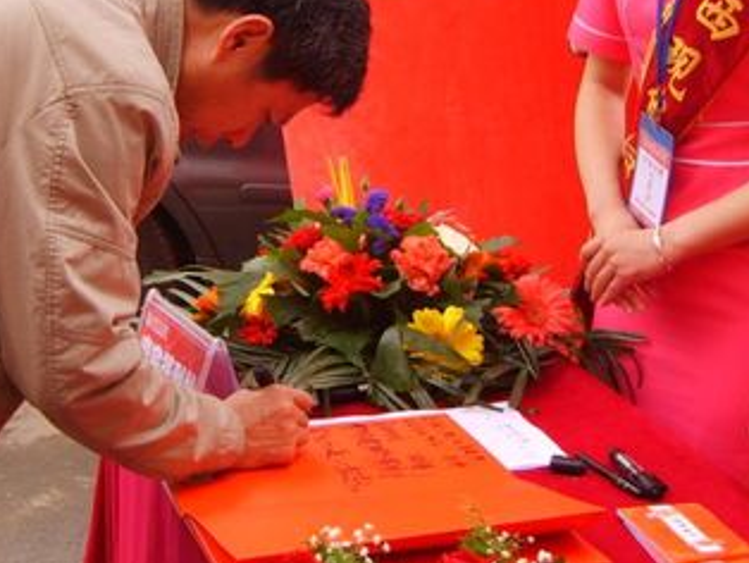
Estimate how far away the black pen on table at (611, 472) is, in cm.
183.1
